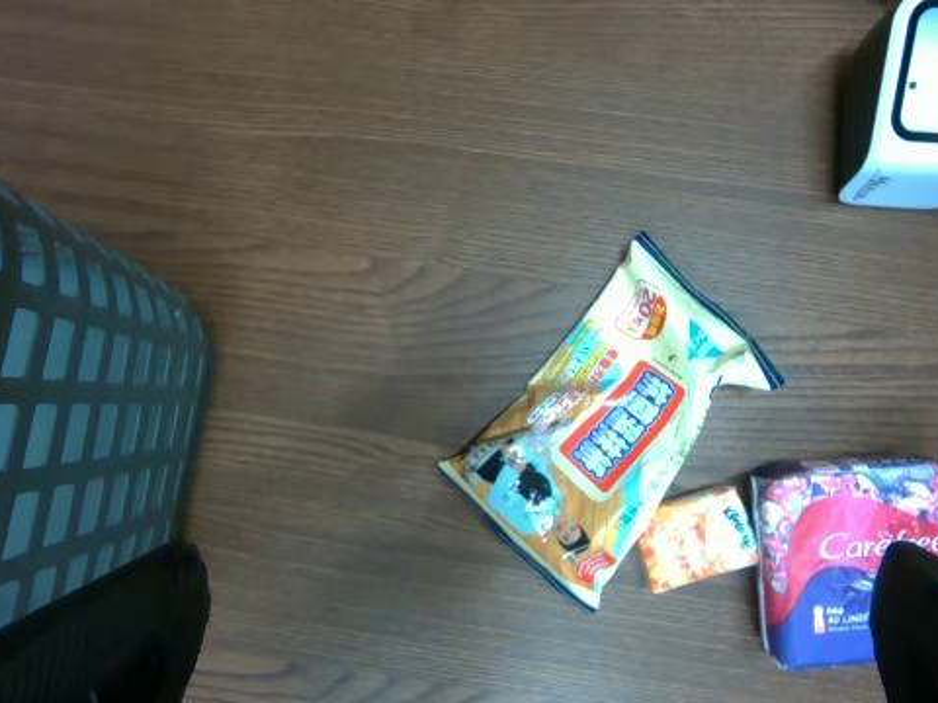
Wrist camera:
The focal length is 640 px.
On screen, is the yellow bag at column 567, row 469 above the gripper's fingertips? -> yes
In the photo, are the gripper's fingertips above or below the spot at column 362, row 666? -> above
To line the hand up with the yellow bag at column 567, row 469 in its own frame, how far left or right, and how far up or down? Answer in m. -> 0.025 right, 0.175 down
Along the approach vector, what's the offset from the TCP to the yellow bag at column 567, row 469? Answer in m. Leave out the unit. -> 0.263
